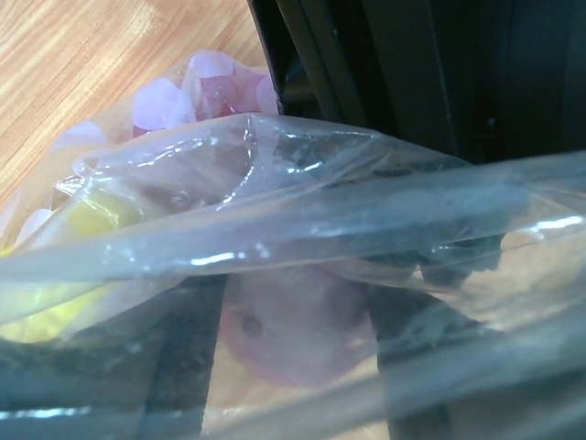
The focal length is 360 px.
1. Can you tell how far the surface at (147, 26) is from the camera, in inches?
roughly 7.8in
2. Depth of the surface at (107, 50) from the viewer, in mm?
roughly 195mm
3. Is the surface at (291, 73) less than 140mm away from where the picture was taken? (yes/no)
yes
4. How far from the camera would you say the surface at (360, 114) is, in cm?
roughly 7.1cm
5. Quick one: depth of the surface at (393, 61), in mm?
roughly 56mm
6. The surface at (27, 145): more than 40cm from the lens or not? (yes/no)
no
